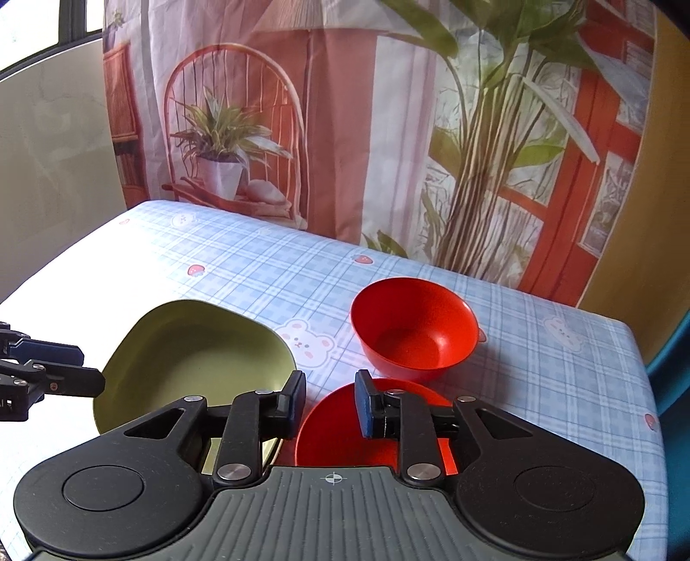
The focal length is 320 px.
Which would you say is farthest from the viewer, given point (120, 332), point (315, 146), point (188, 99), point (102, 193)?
point (102, 193)

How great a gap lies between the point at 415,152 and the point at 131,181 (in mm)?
869

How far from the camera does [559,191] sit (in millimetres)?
347

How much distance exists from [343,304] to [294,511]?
330 mm

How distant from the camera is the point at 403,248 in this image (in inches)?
21.67

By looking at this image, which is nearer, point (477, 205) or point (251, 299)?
point (251, 299)

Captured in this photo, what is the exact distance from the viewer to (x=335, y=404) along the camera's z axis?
22.5 cm

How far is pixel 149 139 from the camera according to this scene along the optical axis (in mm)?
694

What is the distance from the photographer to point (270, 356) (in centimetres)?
26.0

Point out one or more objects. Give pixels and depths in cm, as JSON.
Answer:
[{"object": "red bowl", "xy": [332, 436], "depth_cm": 22.5}]

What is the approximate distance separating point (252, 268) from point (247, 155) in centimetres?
29.5

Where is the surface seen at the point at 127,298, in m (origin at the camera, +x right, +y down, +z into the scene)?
(-0.269, -0.001, 0.366)

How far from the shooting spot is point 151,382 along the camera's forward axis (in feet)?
0.775

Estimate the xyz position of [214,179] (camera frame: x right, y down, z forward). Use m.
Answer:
(-0.258, -0.267, 0.652)

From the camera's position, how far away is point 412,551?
0.036 metres

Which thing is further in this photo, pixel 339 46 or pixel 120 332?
pixel 339 46

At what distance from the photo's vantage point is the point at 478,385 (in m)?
0.288

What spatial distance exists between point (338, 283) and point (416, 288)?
0.358 ft
